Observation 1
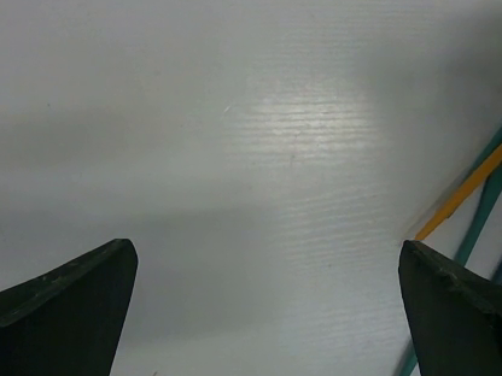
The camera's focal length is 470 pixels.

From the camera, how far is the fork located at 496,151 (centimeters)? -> 28.2 cm, roughly.
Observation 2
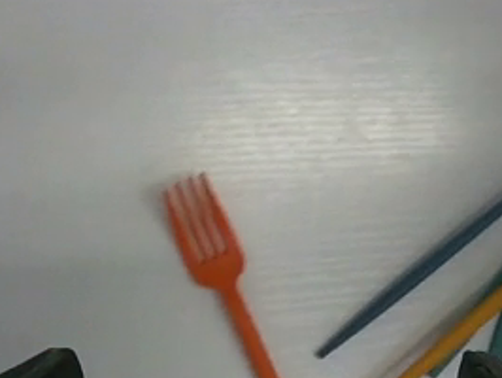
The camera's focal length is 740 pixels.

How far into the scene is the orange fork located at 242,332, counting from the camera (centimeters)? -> It's about 29.1 cm away.
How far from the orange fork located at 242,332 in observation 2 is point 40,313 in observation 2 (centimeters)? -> 7.8 cm
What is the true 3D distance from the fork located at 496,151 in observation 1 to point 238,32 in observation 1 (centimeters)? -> About 17.2 cm, straight-line.
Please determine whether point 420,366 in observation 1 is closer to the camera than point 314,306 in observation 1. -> yes
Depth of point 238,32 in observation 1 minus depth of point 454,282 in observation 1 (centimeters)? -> Point 238,32 in observation 1 sits 16.1 cm further back.
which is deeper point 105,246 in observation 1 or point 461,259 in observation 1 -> Probably point 461,259 in observation 1.
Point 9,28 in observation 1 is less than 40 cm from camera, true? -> yes
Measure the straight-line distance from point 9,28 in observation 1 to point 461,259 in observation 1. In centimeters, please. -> 28.9 cm or so.
